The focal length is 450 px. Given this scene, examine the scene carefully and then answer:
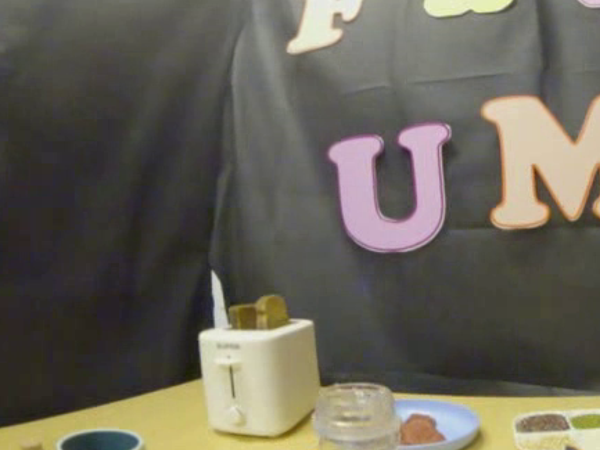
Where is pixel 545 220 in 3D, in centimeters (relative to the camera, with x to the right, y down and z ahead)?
(52.2, -2.0, 87.9)

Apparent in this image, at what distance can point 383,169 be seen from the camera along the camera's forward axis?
1.18 meters

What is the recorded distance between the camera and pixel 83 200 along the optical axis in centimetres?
114.5

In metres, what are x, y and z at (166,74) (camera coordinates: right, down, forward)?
(-0.488, -0.576, 1.427)

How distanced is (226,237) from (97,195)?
1.586 ft

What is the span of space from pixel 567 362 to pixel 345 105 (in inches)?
39.25

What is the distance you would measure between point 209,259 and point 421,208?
73.9 cm

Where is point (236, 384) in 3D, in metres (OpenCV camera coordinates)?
(-0.114, 0.274, 0.672)

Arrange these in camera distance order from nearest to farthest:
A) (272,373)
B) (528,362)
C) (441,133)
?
(272,373)
(528,362)
(441,133)

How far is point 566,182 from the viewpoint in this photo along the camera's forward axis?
0.86m

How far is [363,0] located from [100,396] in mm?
1573

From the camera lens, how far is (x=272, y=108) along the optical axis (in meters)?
1.50

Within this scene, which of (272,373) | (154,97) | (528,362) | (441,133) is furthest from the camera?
(154,97)

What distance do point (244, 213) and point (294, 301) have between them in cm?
37.5

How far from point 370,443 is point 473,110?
3.431ft

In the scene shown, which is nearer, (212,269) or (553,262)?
(553,262)

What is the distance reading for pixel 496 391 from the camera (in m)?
0.89

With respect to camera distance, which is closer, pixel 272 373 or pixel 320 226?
pixel 272 373

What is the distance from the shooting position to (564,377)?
0.79 m

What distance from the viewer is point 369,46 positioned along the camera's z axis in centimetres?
131.2

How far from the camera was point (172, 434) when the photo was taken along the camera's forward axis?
0.69 m

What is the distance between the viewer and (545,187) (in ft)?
2.93

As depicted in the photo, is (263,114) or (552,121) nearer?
(552,121)
